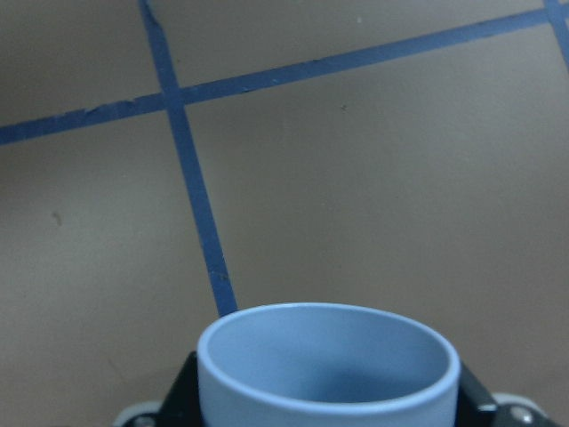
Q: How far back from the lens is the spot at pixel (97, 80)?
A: Approximately 22.2 centimetres.
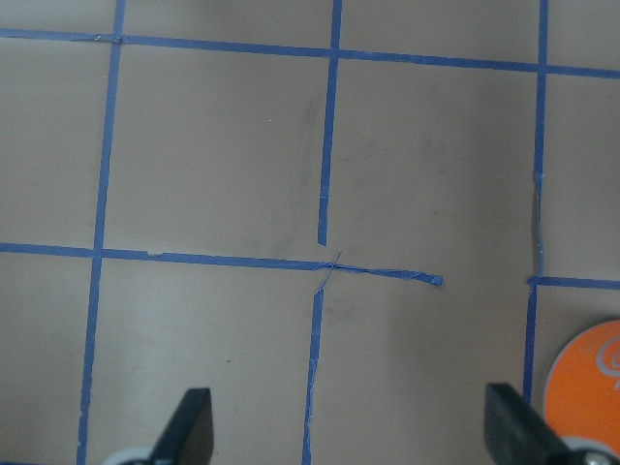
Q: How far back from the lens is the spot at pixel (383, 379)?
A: Approximately 49.7 centimetres.
